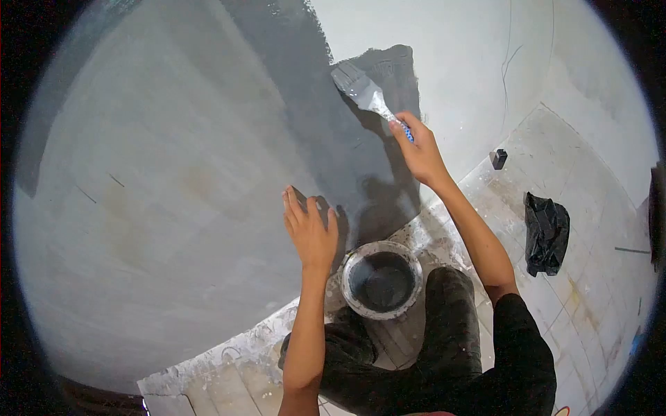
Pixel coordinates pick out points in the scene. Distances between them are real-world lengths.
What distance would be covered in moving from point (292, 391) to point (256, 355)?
75.8cm

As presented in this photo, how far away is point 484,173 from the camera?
90.9 cm

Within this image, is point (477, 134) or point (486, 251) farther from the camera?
point (477, 134)

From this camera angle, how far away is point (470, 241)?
0.324 meters

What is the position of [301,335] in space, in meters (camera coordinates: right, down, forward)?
(-0.068, 0.223, 0.345)

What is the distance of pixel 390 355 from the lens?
716 millimetres

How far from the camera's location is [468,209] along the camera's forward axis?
12.40 inches

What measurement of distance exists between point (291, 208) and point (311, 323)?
0.235 meters

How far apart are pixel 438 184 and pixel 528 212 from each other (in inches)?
33.84

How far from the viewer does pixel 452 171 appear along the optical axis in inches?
37.94

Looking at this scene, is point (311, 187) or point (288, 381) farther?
point (311, 187)

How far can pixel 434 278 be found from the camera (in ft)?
2.091

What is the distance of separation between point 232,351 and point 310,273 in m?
0.930

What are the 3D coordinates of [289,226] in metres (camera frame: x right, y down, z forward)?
(-0.108, 0.026, 0.455)

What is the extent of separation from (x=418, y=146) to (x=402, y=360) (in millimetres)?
823

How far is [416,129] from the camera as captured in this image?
1.025 feet

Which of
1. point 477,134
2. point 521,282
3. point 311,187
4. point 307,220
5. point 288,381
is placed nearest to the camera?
point 288,381

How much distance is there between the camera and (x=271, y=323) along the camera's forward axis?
92.0 cm

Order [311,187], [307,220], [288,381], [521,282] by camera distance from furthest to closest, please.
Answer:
[521,282]
[311,187]
[307,220]
[288,381]

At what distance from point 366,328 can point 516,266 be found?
2.403 feet

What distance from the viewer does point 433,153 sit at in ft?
1.036

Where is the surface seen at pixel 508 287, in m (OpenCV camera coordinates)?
(0.301, 0.129, 0.273)

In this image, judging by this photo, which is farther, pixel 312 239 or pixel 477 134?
pixel 477 134
